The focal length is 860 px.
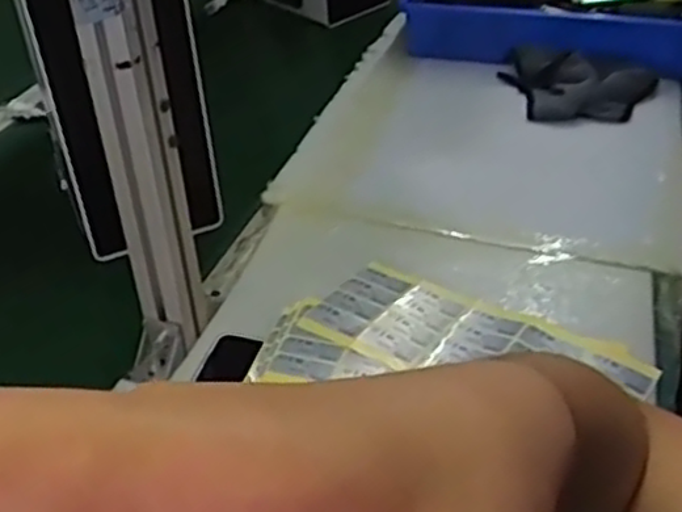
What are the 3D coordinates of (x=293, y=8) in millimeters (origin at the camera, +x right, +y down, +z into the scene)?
(-79, -407, 1404)

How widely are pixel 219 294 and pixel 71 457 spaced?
713 millimetres

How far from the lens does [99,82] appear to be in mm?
609

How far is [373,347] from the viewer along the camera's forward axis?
725 millimetres

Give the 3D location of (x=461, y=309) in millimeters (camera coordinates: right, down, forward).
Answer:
(107, 47, 766)

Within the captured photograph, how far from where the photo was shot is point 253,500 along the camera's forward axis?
11.7cm

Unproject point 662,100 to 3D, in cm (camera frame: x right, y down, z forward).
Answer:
(39.3, -19.0, 106.1)

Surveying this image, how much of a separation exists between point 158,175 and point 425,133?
0.644m

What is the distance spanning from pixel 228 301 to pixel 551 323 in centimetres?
28.9

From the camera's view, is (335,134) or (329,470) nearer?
(329,470)

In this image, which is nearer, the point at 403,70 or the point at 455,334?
the point at 455,334

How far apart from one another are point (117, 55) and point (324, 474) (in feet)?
1.701

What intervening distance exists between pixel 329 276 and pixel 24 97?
0.592 metres

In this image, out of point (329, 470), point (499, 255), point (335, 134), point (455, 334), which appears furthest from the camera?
point (335, 134)

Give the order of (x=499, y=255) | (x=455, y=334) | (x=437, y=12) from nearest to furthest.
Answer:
(x=455, y=334) < (x=499, y=255) < (x=437, y=12)

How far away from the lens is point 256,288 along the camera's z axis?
792 mm

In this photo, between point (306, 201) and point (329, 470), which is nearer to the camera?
point (329, 470)

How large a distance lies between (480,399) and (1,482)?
9.8 centimetres

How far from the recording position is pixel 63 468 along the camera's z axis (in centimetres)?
10.5

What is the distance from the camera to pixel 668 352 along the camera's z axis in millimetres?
732

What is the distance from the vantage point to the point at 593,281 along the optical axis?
797 mm

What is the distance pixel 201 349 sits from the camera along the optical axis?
74.9cm

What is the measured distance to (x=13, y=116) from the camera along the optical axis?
1.128 metres
